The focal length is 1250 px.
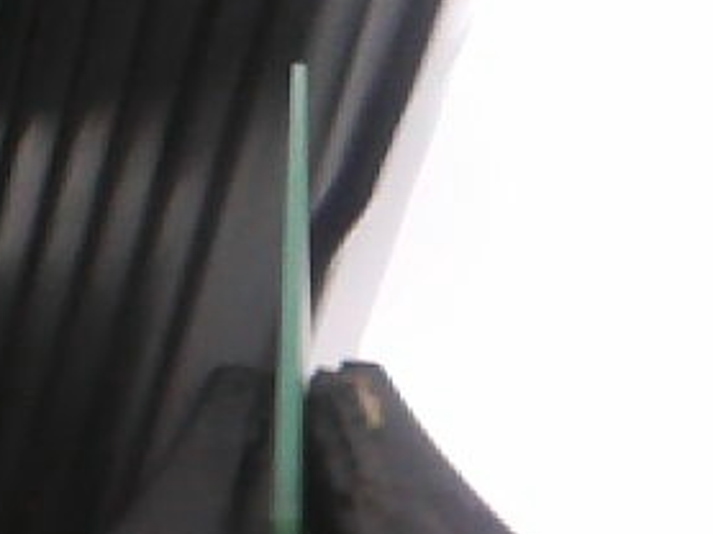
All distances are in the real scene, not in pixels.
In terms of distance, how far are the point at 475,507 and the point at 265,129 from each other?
0.114 metres

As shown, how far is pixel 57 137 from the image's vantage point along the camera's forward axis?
208mm

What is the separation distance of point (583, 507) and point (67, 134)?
0.114m

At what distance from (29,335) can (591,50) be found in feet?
0.361

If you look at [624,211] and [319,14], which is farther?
[624,211]

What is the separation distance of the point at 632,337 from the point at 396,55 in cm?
6.6

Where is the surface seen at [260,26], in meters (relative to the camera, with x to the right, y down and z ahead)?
(-0.015, -0.038, 0.196)

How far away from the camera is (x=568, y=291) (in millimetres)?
229

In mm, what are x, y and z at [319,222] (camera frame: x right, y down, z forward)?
(-6, -7, 207)

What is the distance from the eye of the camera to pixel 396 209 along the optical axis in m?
0.231

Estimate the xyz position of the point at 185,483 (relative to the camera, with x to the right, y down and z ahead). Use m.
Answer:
(-0.013, 0.017, 0.100)

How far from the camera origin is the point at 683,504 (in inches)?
9.13

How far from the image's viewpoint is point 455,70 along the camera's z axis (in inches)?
8.84

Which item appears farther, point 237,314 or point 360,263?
point 360,263

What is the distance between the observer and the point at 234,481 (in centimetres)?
9.9

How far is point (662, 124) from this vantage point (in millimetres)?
220

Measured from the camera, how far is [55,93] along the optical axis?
20.6 centimetres

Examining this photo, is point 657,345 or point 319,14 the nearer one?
point 319,14

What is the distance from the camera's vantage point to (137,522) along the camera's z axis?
0.093 metres

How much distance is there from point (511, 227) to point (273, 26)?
0.200 feet
